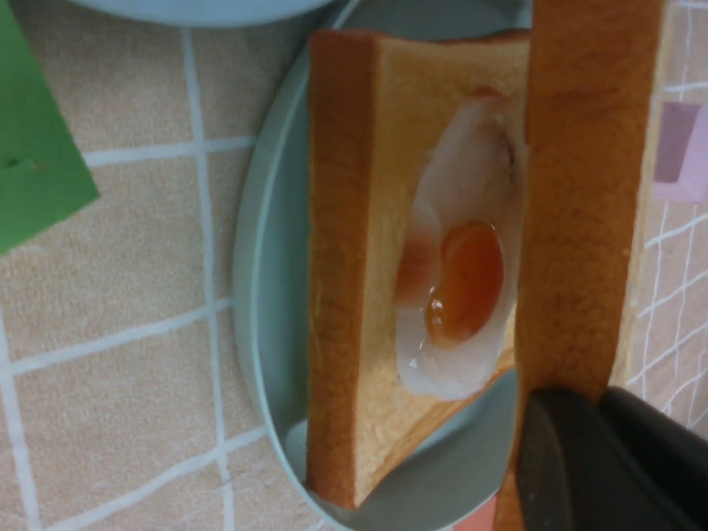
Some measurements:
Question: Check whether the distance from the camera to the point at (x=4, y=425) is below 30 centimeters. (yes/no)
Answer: yes

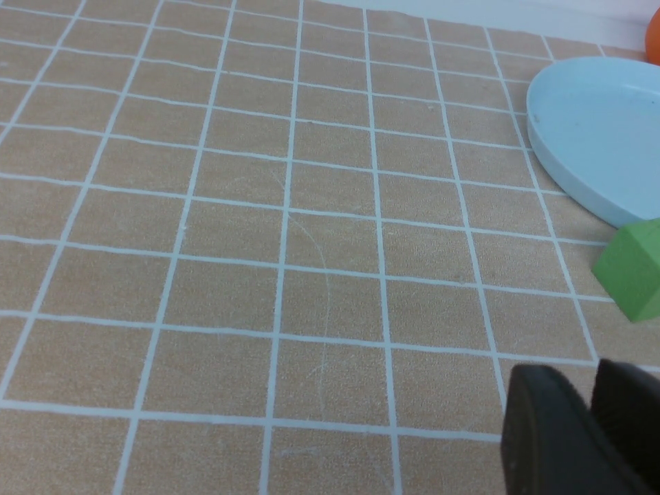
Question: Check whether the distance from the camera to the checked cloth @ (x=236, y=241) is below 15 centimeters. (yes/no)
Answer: no

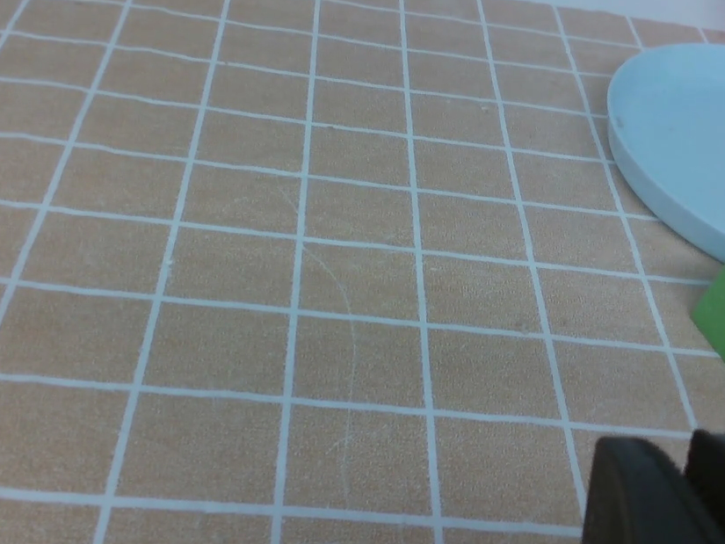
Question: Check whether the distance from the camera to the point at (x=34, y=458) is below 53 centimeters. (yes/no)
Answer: yes

